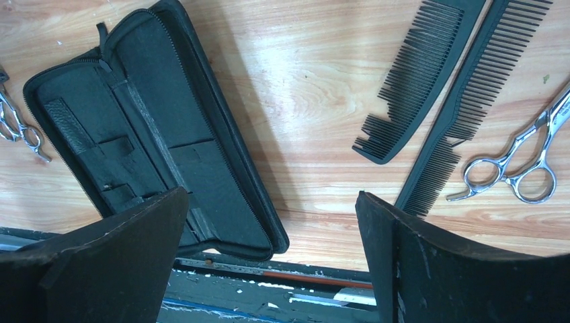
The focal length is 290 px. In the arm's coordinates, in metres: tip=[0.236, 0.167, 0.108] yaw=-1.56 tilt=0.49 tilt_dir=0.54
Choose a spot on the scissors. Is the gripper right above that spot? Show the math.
Scissors: at (552, 117)
Where the gripper would land: (306, 131)
Error right in the picture ≈ 0.156 m
Error up in the picture ≈ 0.023 m
Picture right, in the arm's axes = (cos(yaw), sin(yaw)) = (cos(-1.56), sin(-1.56)) = (0.011, -1.000)
Picture up, in the arm's axes = (-sin(yaw), cos(yaw)) = (1.000, 0.011)
Move = error right * picture right + error up * picture up = 0.156 * (0.011, -1.000) + 0.023 * (1.000, 0.011) = (0.025, -0.156) m
Target = tip + move = (0.236, 0.167) + (0.025, -0.156) = (0.261, 0.011) m
Length of the move = sqrt(0.025^2 + (-0.156)^2) = 0.158 m
Lined up (within 0.02 m)? 0.158 >= 0.02, so no
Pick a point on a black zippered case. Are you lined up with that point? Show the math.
Black zippered case: at (127, 105)
Where the gripper would land: (306, 131)
Error right in the picture ≈ -0.164 m
Error up in the picture ≈ 0.013 m
Picture right, in the arm's axes = (cos(yaw), sin(yaw)) = (cos(-1.56), sin(-1.56)) = (0.011, -1.000)
Picture up, in the arm's axes = (-sin(yaw), cos(yaw)) = (1.000, 0.011)
Move = error right * picture right + error up * picture up = -0.164 * (0.011, -1.000) + 0.013 * (1.000, 0.011) = (0.011, 0.164) m
Target = tip + move = (0.236, 0.167) + (0.011, 0.164) = (0.247, 0.331) m
Length of the move = sqrt(0.011^2 + 0.164^2) = 0.164 m
Lined up (within 0.02 m)? 0.164 >= 0.02, so no
